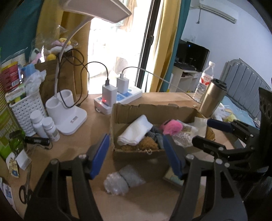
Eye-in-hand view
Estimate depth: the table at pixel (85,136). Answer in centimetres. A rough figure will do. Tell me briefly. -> The distance from the camera to the table at pixel (85,136) is 24 centimetres.
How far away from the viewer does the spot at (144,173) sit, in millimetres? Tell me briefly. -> From the viewpoint of this photo, the spot at (144,173) is 192 millimetres away.
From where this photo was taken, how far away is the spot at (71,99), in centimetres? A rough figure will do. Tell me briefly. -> Along the camera's viewing axis, the spot at (71,99) is 26 centimetres out.
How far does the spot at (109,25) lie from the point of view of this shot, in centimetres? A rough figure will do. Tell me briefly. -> The distance from the camera to the spot at (109,25) is 111 centimetres.
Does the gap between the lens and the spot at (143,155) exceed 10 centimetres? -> yes
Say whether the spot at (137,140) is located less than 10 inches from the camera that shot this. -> yes
